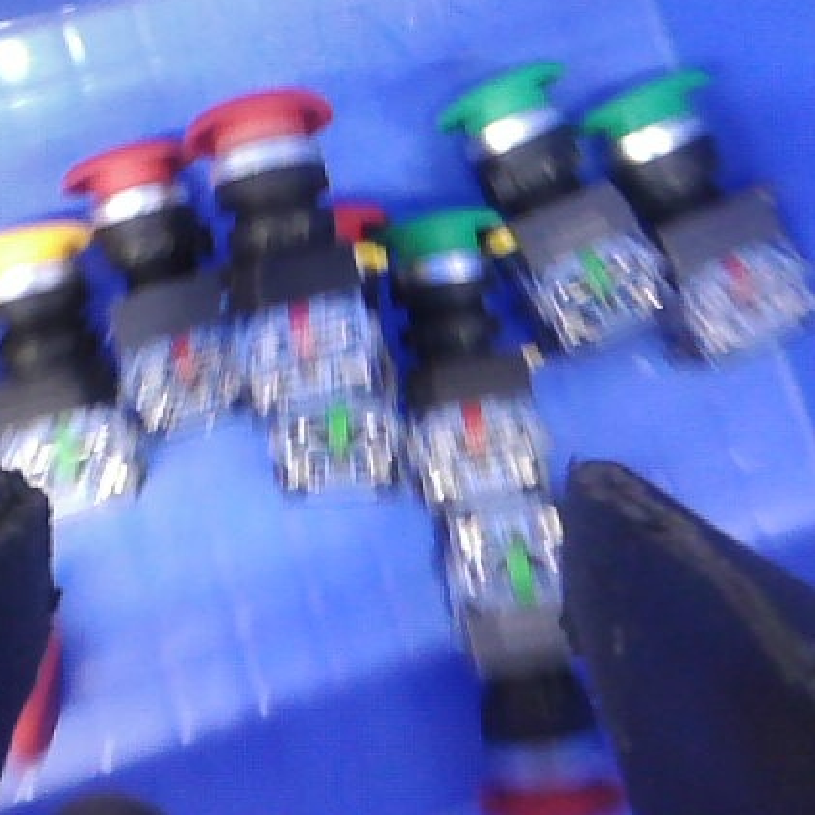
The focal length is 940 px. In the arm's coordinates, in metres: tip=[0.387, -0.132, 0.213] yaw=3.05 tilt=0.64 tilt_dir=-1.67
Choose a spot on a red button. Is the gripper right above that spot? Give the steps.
Red button: pixel (275, 114)
Where the gripper would land: (267, 589)
Offset right in the picture ~ -0.004 m
Offset up in the picture ~ 0.111 m
Picture right, in the arm's axes = (cos(yaw), sin(yaw)) = (cos(3.05), sin(3.05)) = (-0.996, 0.091)
Picture up, in the arm's axes = (-sin(yaw), cos(yaw)) = (-0.091, -0.996)
Move = offset right * picture right + offset up * picture up = -0.004 * (-0.996, 0.091) + 0.111 * (-0.091, -0.996) = (-0.006, -0.111) m
New position = tip + move = (0.387, -0.132) + (-0.006, -0.111) = (0.381, -0.243) m
Distance to move = sqrt((-0.006)**2 + (-0.111)**2) = 0.111 m
Lined up (within 0.02 m)? 0.111 >= 0.02, so no
